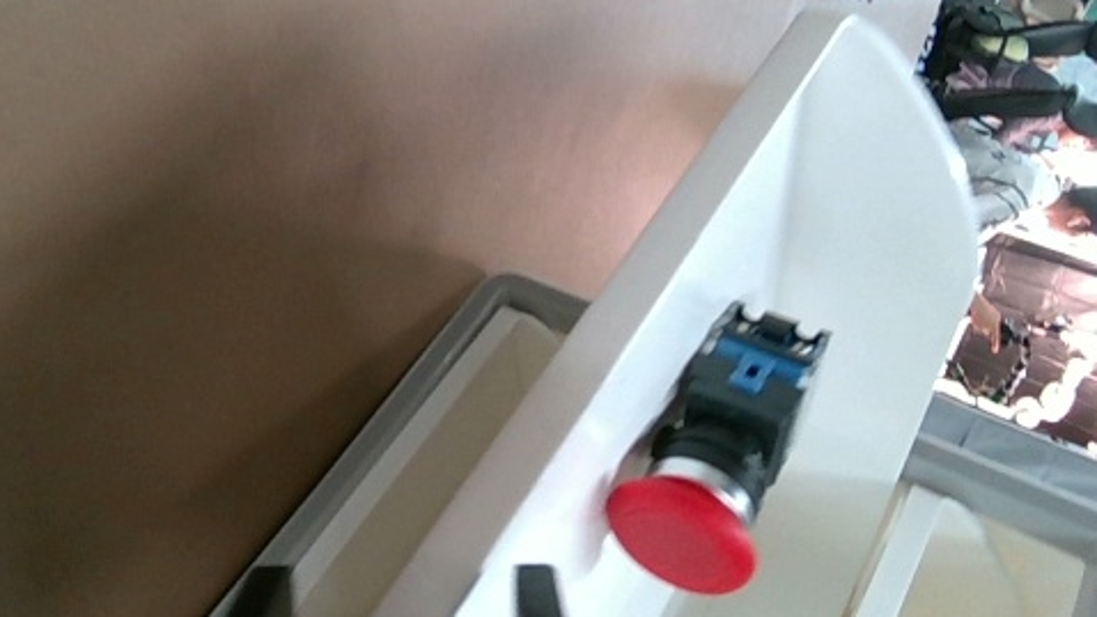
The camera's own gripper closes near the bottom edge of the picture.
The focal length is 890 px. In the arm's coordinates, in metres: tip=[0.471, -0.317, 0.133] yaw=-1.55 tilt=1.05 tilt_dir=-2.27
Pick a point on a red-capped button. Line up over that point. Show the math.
Red-capped button: at (687, 537)
Going straight down, the gripper lands at: (405, 614)
Gap right in the picture ~ 0.075 m
Gap up in the picture ~ -0.043 m, after correcting for the viewing angle (in raw pixels, the point is above the landing spot)
Picture right, in the arm's axes = (cos(yaw), sin(yaw)) = (cos(-1.55), sin(-1.55)) = (0.021, -1.000)
Picture up, in the arm's axes = (-sin(yaw), cos(yaw)) = (1.000, 0.021)
Move = gap right * picture right + gap up * picture up = 0.075 * (0.021, -1.000) + (-0.043) * (1.000, 0.021) = (-0.041, -0.076) m
Target = tip + move = (0.471, -0.317) + (-0.041, -0.076) = (0.430, -0.393) m
Length of the move = sqrt((-0.041)**2 + (-0.076)**2) = 0.086 m
Lined up to begin with (within 0.02 m)? 0.086 >= 0.02, so no
